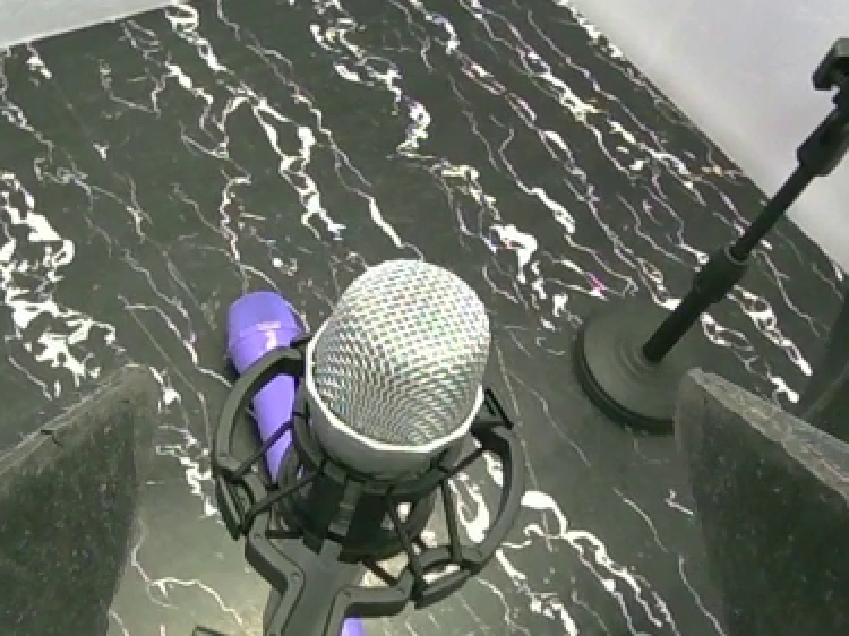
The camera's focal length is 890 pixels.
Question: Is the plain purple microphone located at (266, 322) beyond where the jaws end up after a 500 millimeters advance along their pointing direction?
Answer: No.

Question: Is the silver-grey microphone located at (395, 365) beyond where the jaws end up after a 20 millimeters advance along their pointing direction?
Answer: Yes.

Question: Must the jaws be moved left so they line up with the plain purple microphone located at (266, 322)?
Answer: Yes.

